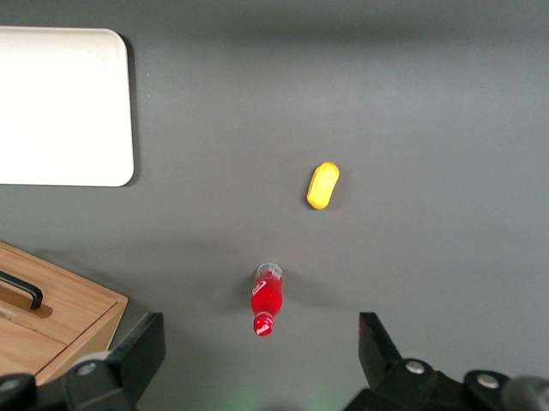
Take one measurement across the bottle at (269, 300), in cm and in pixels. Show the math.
True size ≈ 5.2 cm
Opposite edges: (250, 300), (282, 300)
Apparent size = 282 − 250 = 32 px
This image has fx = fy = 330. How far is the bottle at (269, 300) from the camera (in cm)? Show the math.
Distance from the camera = focal length × true size ÷ apparent size = 330 × 5.2 ÷ 32 = 53.6 cm
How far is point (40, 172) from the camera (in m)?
0.60
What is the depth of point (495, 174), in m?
0.61
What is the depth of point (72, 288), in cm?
60.2
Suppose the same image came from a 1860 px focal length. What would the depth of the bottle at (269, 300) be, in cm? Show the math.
Distance from the camera = focal length × true size ÷ apparent size = 1860 × 5.2 ÷ 32 = 302.2 cm
